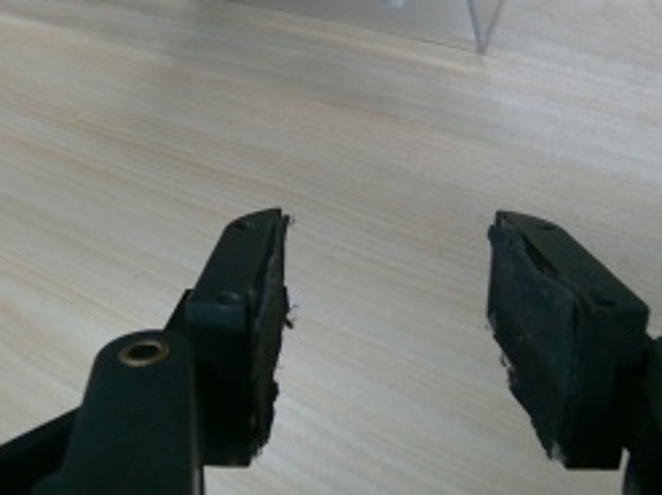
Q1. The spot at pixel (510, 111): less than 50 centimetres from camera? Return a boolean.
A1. True

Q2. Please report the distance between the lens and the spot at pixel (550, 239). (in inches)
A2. Roughly 3.5 inches

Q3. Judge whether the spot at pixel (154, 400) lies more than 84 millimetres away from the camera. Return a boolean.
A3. False

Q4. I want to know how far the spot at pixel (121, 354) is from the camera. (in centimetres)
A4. Roughly 7.0 centimetres

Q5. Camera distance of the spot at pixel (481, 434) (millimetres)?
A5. Roughly 189 millimetres

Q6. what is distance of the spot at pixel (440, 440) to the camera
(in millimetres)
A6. Roughly 193 millimetres

